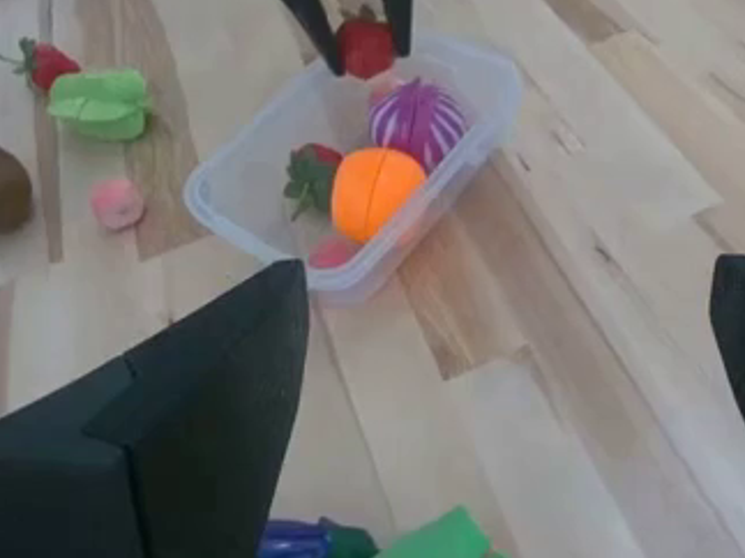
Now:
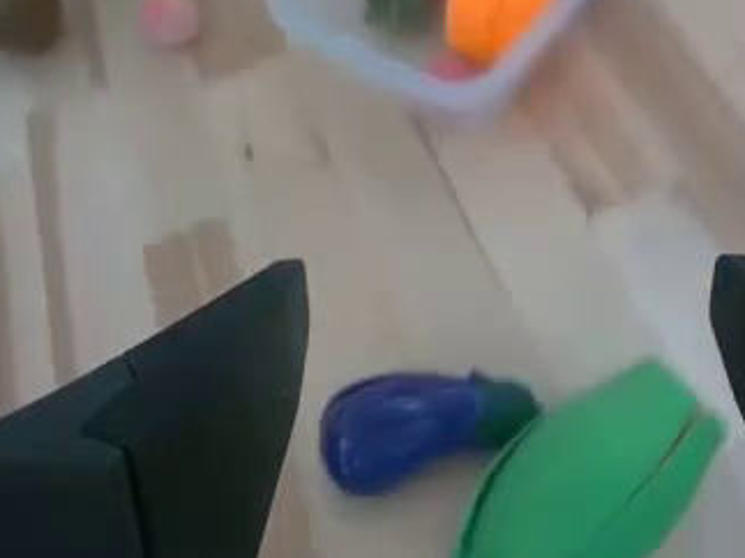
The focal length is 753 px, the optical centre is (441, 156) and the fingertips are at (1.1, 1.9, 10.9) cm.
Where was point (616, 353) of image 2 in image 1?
[454, 501]
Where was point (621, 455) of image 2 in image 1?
out of view
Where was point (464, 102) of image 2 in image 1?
[338, 284]
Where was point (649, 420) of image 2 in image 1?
out of view
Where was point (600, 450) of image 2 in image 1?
out of view
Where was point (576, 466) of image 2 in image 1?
out of view
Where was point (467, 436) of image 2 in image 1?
out of view
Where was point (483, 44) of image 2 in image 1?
[359, 231]
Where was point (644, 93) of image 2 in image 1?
[502, 270]
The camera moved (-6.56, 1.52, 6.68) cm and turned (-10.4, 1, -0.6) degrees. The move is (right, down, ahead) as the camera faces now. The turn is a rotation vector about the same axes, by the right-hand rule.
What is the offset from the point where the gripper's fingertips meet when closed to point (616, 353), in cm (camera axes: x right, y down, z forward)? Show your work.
Match in image 1: (454, 501)
Lens distortion: small
With the camera's turn undone = (454, 501) rotated by (10.4, -1, 0.6) degrees = (438, 347)
Disparity in x = 438 − 616 = -178 px
Pixels from centre = 438 − 441 = -3 px
Depth = (focal length × move right − pixels from centre × move ahead) / disparity = (753 × (-6.56) − (-3) × 6.68) / (-178) = (-4939.68 − (-20.04)) / (-178) = -4919.64 / (-178) = 27.6 cm
Right of the camera = (x − centre x) × depth / focal length = (616 − 441) × 27.6 / 753 = 6.4 cm
Down from the camera = (y − centre y) × depth / focal length = (353 − 156) × 27.6 / 753 = 7.2 cm
Offset = (right, down, depth) − fingertips = (6.4, 7.2, 27.6) − (1.1, 1.9, 10.9) = (5.3, 5.3, 16.7) cm
Would the fingertips close on that exact spot? no
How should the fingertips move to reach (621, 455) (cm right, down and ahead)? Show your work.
Match in image 1: out of view, so can't triangulate
Depth by eye ≈ 21.7 cm
Right of the camera = (x − centre x) × depth / focal length = (621 − 441) × 21.7 / 753 = 5.2 cm
Down from the camera = (y − centre y) × depth / focal length = (455 − 156) × 21.7 / 753 = 8.6 cm
Offset = (right, down, depth) − fingertips = (5.2, 8.6, 21.7) − (1.1, 1.9, 10.9) = (4.1, 6.7, 10.8) cm
Would the fingertips close on that exact spot? no
